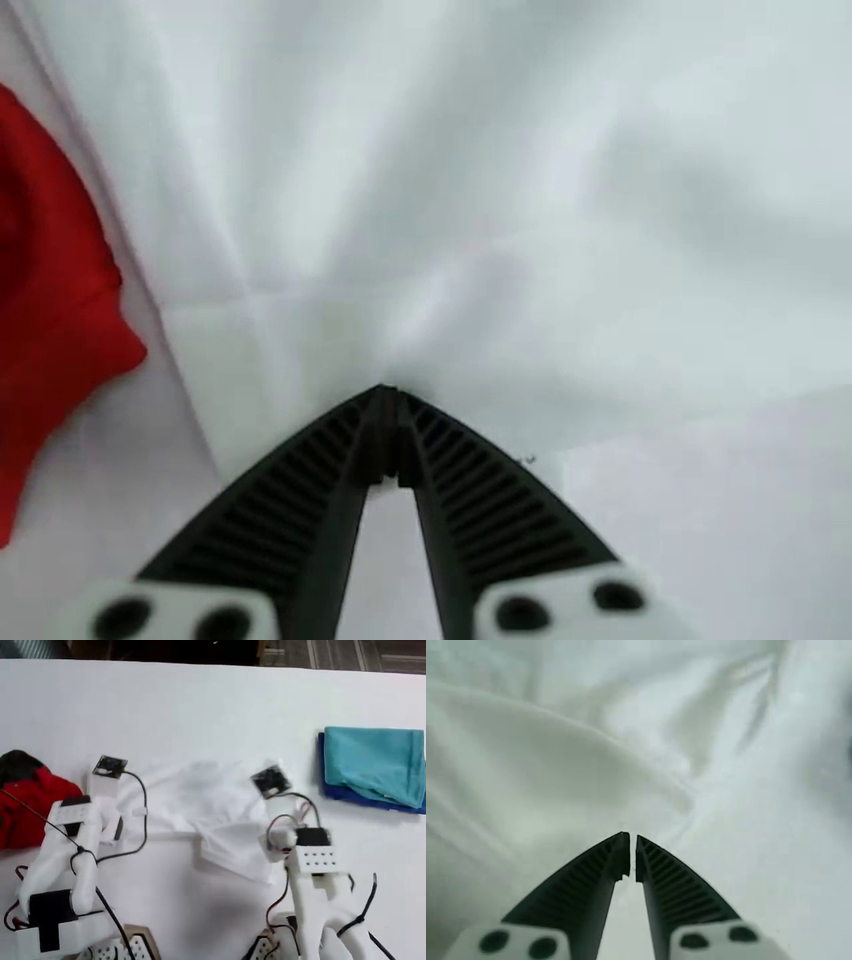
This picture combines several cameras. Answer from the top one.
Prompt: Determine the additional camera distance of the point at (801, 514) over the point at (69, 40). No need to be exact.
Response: Approx. 24 mm.

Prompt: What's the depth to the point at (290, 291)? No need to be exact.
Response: Approx. 120 mm.

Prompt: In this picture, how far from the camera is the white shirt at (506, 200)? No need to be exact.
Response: Approx. 114 mm.

